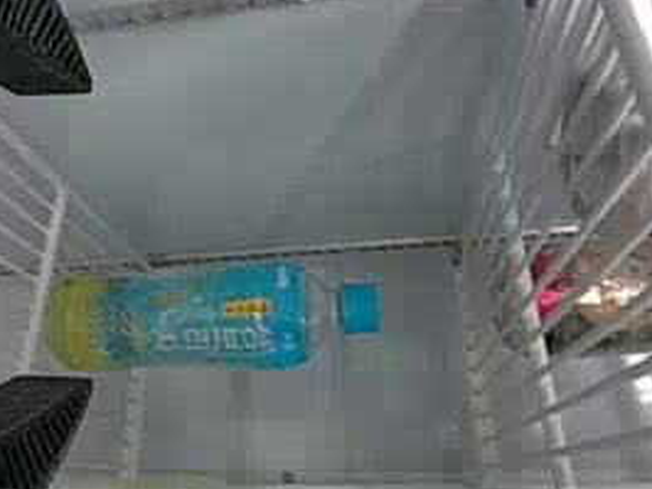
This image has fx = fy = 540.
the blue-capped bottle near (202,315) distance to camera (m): 0.31
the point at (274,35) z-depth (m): 0.25
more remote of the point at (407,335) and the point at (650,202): point at (407,335)
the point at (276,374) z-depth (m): 0.47
